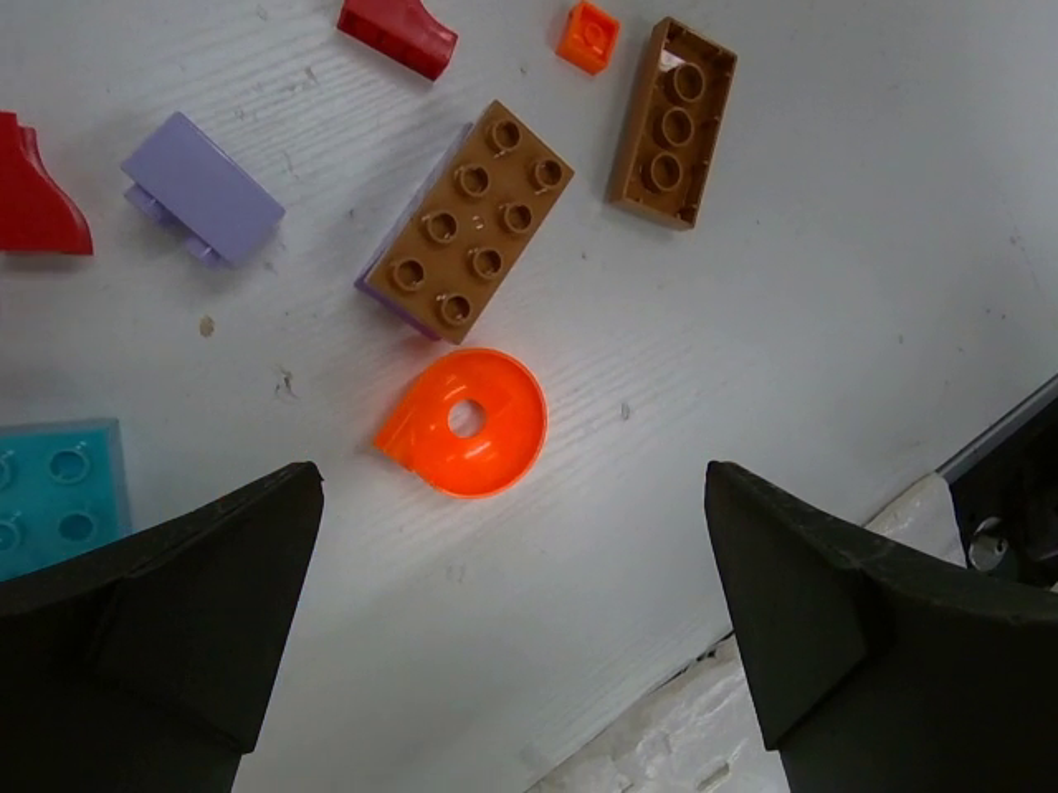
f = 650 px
- length of the brown eight-stud brick at [468, 218]: 6 cm
- the brown eight-stud brick at [468, 218] aperture needed: 3 cm
- depth order the white bench at [860, 250] vs the brown eight-stud brick at [468, 218] - farther: The white bench
- dist the white bench at [860, 250] to the teal brick at [58, 496]: 30 cm
- width of the lilac brick at [202, 185] in scene: 2 cm
